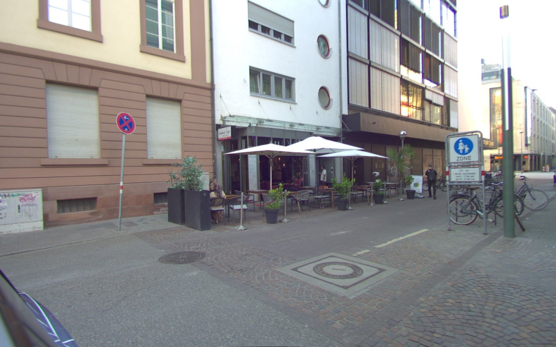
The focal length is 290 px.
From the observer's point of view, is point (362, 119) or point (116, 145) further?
point (362, 119)

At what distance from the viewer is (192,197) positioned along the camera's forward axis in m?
7.57

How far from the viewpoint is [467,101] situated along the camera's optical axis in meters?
32.8

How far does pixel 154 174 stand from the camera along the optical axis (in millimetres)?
10105

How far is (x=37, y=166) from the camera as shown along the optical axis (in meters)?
8.01

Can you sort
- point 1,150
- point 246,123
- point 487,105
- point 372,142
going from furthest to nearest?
point 487,105 > point 372,142 > point 246,123 > point 1,150

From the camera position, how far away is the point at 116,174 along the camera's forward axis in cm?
931

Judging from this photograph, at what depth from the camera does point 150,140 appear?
10.2m

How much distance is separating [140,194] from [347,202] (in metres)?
7.22

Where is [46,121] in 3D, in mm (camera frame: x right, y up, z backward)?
(-6488, 1429, -8262)

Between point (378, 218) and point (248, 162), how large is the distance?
24.2 ft

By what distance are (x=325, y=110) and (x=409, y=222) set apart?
31.6ft

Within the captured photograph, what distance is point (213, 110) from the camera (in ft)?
37.5

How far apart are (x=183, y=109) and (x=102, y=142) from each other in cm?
298

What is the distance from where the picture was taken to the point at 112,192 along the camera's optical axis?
30.0 feet

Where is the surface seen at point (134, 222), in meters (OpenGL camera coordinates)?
(-4.21, -1.46, -8.74)

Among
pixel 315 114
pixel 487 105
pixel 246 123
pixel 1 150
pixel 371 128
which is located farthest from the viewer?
pixel 487 105

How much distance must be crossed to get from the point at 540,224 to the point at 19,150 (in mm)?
13212

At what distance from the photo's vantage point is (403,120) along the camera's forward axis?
2300cm

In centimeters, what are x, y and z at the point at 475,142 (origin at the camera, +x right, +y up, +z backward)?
(434, 63, -621)

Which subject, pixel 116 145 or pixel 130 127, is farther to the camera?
pixel 116 145

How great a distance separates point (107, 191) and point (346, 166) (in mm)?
12709
